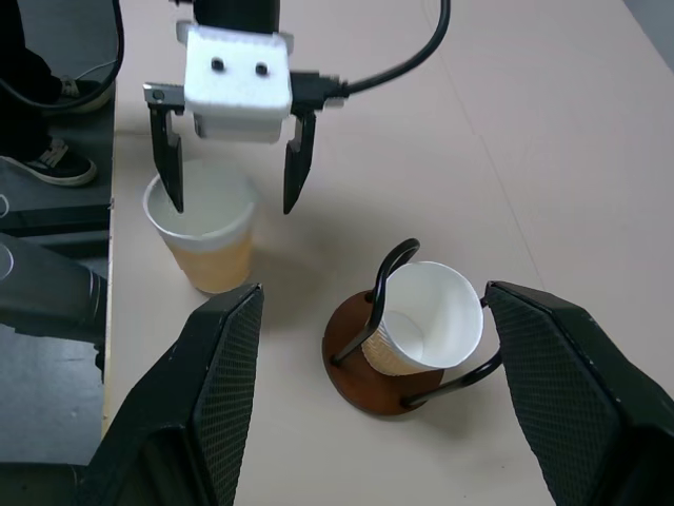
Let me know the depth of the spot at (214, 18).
0.189 metres

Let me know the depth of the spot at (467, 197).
0.436 metres

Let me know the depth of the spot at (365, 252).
0.385 metres

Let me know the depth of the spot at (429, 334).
0.322 metres

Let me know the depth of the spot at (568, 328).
0.073 metres

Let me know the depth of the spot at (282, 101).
0.175 metres

